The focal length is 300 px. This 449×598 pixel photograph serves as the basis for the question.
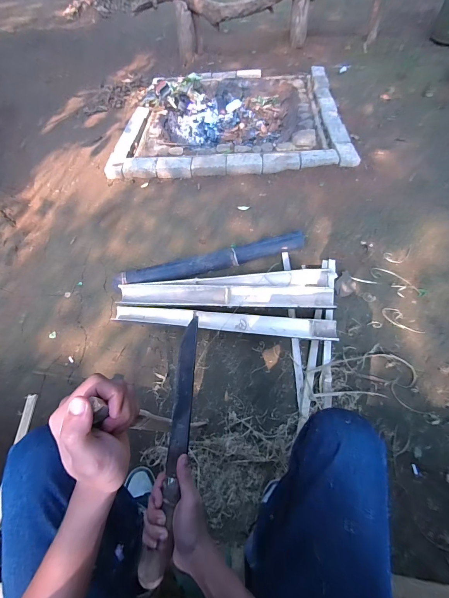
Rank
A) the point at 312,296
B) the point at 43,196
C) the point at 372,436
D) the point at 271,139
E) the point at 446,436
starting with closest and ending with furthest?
the point at 372,436
the point at 446,436
the point at 312,296
the point at 43,196
the point at 271,139

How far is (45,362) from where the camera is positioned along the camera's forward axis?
124.0 centimetres

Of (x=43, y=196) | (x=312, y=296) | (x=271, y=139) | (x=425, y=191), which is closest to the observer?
(x=312, y=296)

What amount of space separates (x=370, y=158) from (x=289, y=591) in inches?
83.80

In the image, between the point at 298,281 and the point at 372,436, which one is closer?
the point at 372,436

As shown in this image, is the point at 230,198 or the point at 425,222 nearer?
the point at 425,222

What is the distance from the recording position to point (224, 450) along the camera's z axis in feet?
3.210

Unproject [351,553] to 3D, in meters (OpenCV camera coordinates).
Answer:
(0.153, 0.308, 0.395)

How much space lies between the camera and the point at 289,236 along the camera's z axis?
4.763 ft

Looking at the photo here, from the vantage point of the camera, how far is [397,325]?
1215mm

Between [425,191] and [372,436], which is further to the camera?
[425,191]

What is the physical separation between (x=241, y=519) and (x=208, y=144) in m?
2.227

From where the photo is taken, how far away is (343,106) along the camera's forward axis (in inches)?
92.98

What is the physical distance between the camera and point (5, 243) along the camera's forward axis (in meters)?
1.681

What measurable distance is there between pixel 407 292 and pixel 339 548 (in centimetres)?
114.3

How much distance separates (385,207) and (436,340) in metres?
0.719

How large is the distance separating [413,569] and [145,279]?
50.79 inches

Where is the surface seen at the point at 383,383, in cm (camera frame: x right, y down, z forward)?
(55.0, 28.8, 110.0)

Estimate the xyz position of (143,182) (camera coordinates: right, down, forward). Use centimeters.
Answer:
(-51.3, -74.3, 185.4)

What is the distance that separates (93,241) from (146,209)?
35.6 cm

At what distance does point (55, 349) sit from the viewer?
1.275 metres

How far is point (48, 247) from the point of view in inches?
64.17

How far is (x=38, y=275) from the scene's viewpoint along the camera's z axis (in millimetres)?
1506
